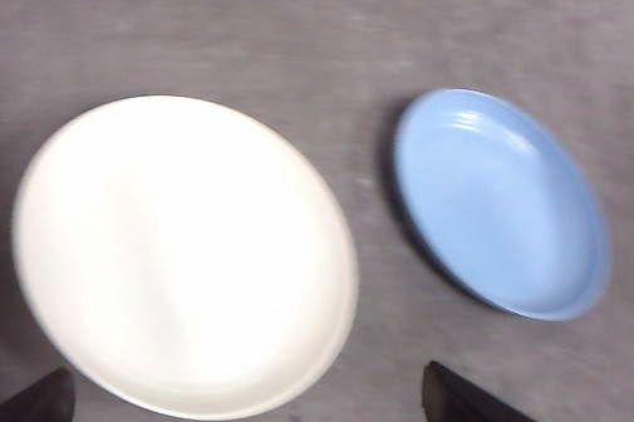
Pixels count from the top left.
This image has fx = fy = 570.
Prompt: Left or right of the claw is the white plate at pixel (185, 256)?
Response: left

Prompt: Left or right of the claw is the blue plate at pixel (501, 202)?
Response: right

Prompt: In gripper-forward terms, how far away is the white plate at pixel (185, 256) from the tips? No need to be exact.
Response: 23 centimetres

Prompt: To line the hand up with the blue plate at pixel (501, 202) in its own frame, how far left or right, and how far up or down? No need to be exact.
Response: 21 centimetres right and 6 centimetres down

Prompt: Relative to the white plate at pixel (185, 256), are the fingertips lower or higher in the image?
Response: lower

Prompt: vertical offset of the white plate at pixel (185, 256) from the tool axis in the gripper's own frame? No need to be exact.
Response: 6 centimetres down

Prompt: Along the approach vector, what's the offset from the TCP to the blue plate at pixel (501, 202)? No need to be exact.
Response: 36 centimetres

